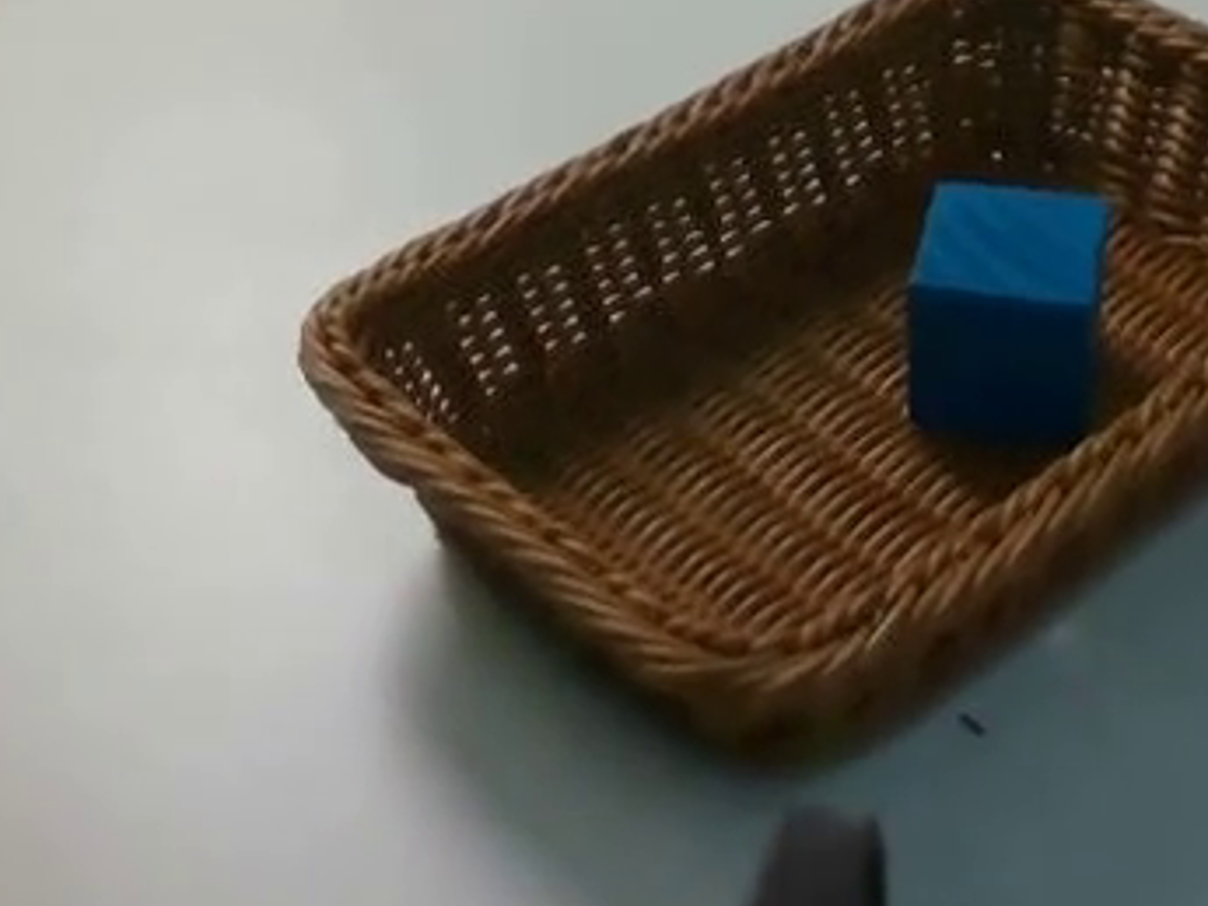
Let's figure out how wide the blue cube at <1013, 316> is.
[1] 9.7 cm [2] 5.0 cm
[2]

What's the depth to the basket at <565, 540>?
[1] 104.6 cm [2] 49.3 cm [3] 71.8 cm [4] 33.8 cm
[2]

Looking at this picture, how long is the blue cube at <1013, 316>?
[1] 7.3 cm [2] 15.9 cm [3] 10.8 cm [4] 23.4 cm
[1]

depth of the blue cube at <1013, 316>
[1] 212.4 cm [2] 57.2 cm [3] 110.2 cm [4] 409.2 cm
[2]

